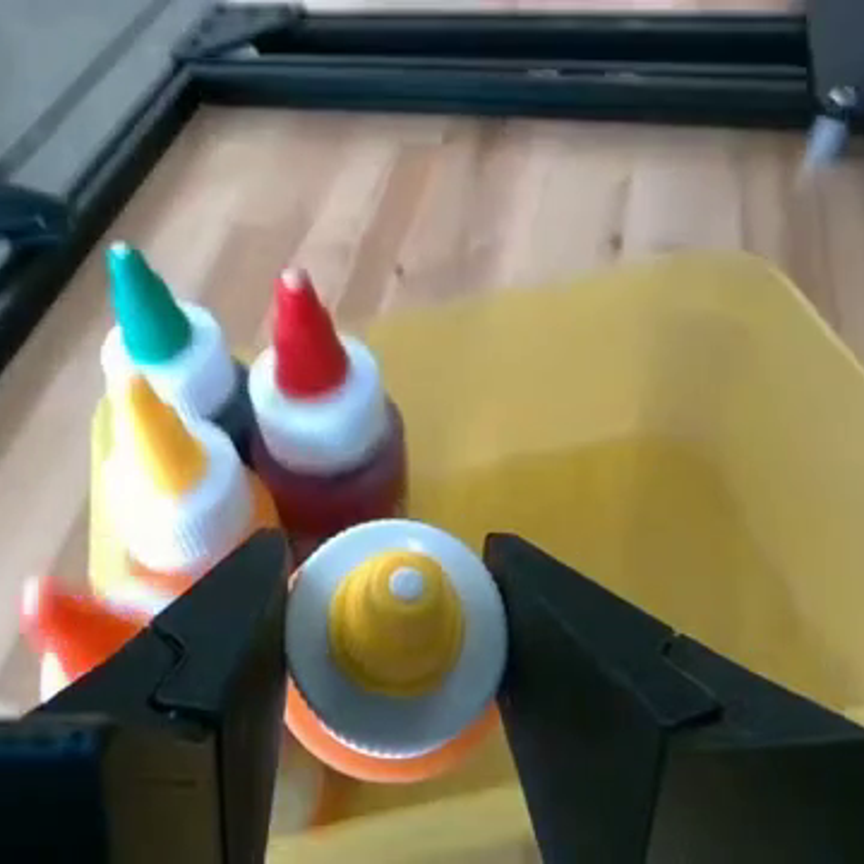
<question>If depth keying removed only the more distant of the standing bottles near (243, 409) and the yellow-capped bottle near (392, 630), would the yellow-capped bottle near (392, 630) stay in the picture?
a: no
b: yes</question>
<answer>b</answer>
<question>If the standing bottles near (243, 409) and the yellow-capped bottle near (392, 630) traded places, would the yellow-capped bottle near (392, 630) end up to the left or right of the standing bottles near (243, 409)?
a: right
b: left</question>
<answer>b</answer>
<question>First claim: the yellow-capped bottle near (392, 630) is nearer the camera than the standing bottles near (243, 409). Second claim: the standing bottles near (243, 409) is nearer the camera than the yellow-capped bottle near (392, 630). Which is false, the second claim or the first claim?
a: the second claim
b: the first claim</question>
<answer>a</answer>
